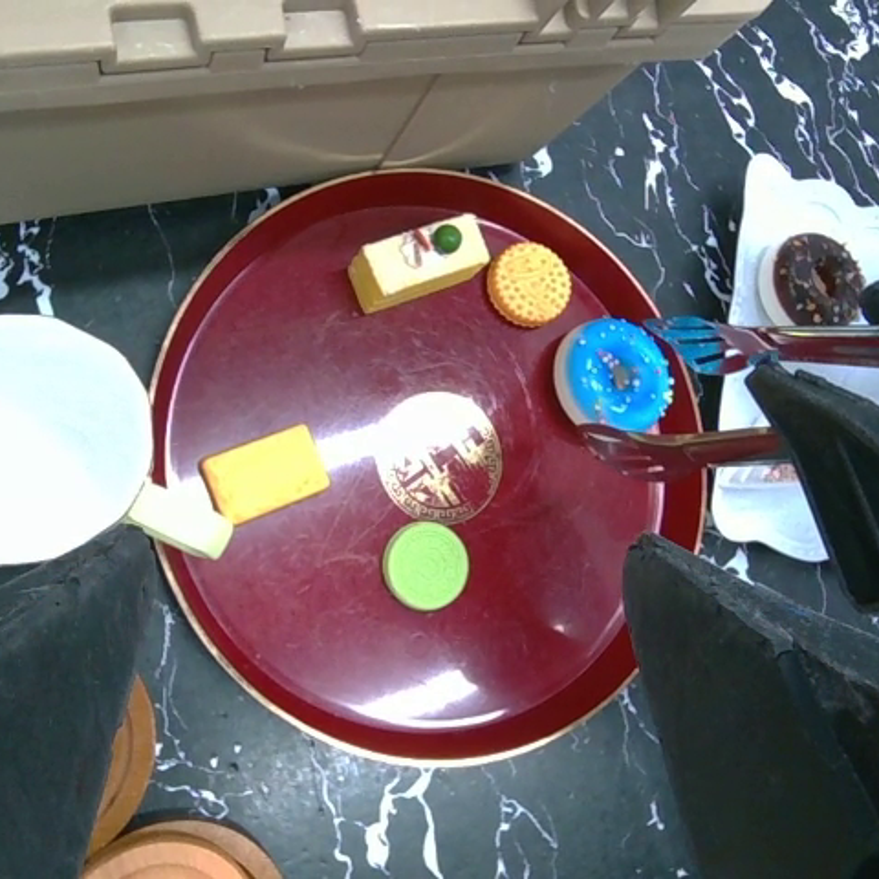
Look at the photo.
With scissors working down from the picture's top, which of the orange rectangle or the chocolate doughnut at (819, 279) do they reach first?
the chocolate doughnut
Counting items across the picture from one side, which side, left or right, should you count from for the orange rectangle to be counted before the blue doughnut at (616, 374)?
left
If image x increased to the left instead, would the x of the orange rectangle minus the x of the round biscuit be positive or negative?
positive
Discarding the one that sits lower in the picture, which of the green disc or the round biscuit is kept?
the round biscuit
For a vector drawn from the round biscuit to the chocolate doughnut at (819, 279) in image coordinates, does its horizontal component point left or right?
right
